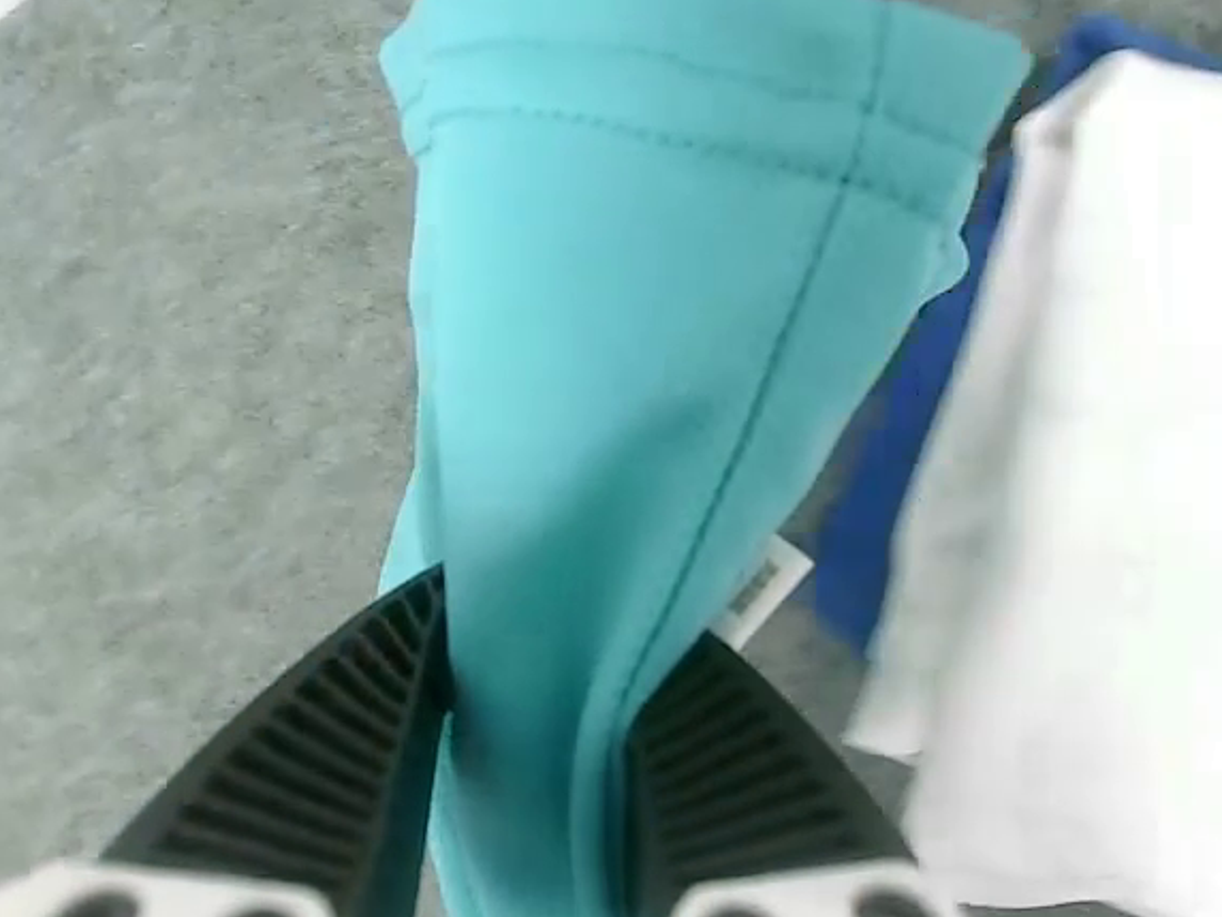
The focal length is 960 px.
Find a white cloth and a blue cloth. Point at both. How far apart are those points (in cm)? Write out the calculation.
White cloth: pixel (1092, 452), depth: about 19.1 cm
Blue cloth: pixel (872, 524), depth: about 23.7 cm
Difference across the image: about 3.5 cm
Depth difference = 23.7 - 19.1 = 4.6 cm
Total distance = sqrt(difference across the image^2 + depth difference^2) = sqrt(3.5^2 + 4.6^2) = 5.8 cm
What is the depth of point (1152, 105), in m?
0.190
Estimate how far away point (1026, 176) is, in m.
0.212
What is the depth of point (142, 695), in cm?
29.4
